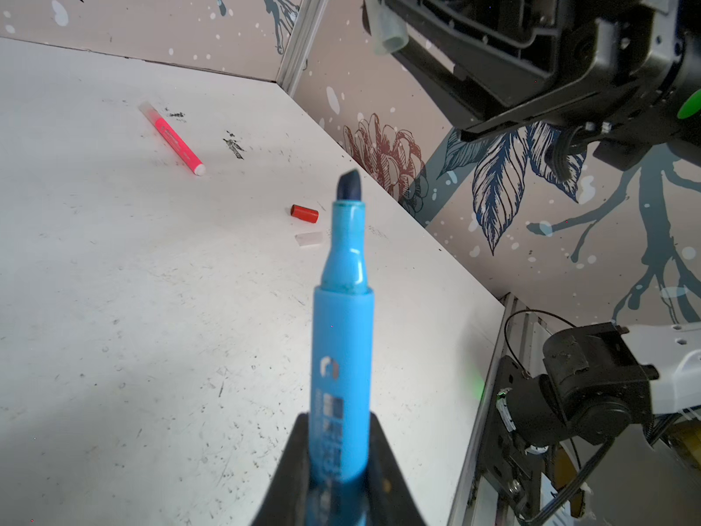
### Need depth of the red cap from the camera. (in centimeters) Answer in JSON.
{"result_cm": 42.1}

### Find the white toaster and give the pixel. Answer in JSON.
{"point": null}

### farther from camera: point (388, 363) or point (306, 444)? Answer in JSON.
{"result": "point (388, 363)"}

